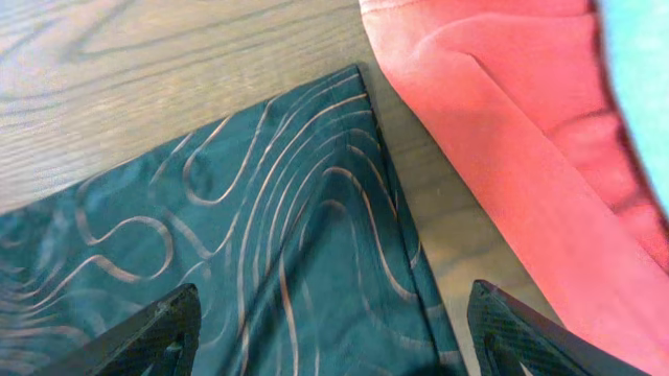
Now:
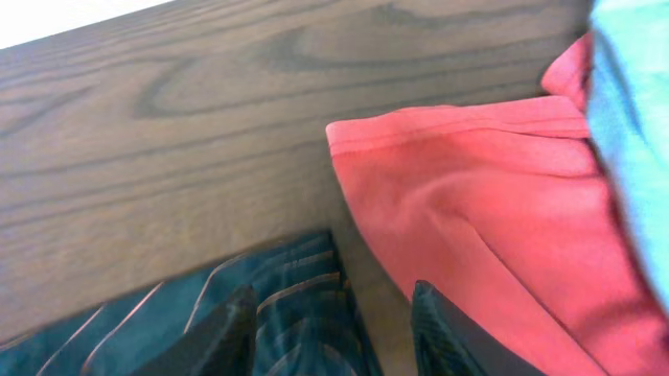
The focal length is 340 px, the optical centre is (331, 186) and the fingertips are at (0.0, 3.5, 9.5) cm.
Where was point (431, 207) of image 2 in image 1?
[439, 47]
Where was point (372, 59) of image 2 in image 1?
out of view
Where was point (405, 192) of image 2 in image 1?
[418, 37]
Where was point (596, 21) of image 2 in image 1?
out of view
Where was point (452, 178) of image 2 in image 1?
[458, 23]
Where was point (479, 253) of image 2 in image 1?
[477, 76]
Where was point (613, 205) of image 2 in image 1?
[595, 34]
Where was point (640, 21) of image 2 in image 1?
out of view
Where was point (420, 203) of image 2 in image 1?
[430, 44]
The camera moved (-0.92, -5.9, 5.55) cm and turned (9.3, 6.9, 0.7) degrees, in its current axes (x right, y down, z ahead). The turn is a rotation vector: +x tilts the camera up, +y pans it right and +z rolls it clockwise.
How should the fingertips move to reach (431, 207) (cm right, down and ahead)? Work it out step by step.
Match in image 1: (439, 47)
Lens distortion: small
Without the rotation = (439, 47) rotated by (-9.3, -6.9, -0.7) degrees = (390, 110)
Shift in y = 110 - 207 = -97 px
Pixels from centre = 110 - 186 = -76 px
Depth = (focal length * move down - pixels from centre * move ahead) / shift = (340 * (-5.9) - (-76) * 5.55) / (-97) = (-2006 - (-421.8)) / (-97) = -1584.2 / (-97) = 16.3 cm
Right of the camera = (x - centre x) * depth / focal length = (431 - 331) * 16.3 / 340 = 4.8 cm
Down from the camera = (y - centre y) * depth / focal length = (207 - 186) * 16.3 / 340 = 1.0 cm
From the fingertips = (right, down, depth) - fingertips = (4.8, 1.0, 16.3) - (0.0, 3.5, 9.5) = (4.8, -2.5, 6.8) cm
Would the fingertips close on that exact spot? no
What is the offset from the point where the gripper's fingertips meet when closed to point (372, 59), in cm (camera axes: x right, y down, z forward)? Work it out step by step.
Match in image 1: out of view, so can't triangulate
Depth ~ 20.5 cm
Right of the camera = (x - centre x) * depth / focal length = (372 - 331) * 20.5 / 340 = 2.5 cm
Down from the camera = (y - centre y) * depth / focal length = (59 - 186) * 20.5 / 340 = -7.7 cm
From the fingertips = (right, down, depth) - fingertips = (2.5, -7.7, 20.5) - (0.0, 3.5, 9.5) = (2.5, -11.2, 11.0) cm
Would the fingertips close on that exact spot? no
